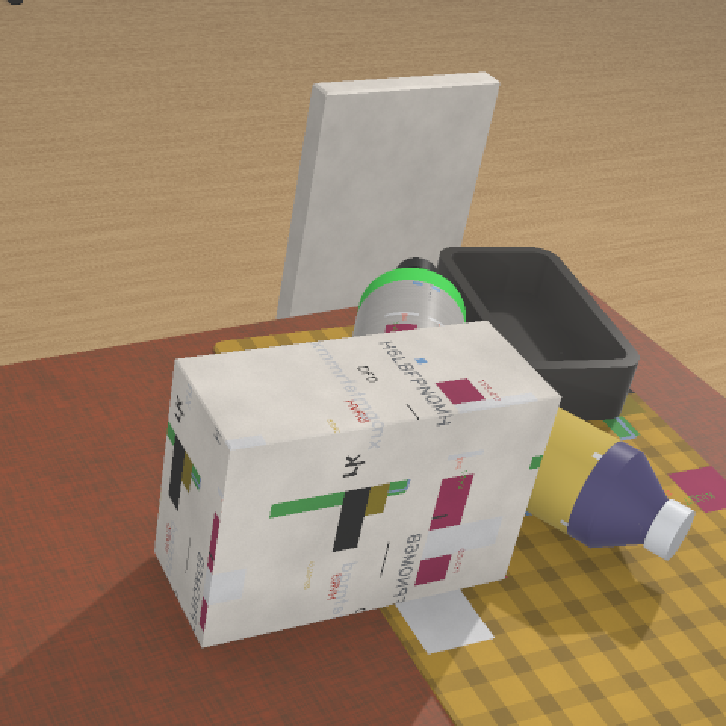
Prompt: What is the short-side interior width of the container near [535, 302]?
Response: Around 0.07 m.

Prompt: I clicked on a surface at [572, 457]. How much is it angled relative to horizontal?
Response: Around 37°.

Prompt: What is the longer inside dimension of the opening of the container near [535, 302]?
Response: Around 0.13 m.

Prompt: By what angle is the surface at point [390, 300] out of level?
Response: Around 28°.

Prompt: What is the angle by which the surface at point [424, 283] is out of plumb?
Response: Around 86°.

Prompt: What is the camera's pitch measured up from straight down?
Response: Around 57°.

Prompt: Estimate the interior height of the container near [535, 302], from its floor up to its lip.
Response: Around 0.03 m.

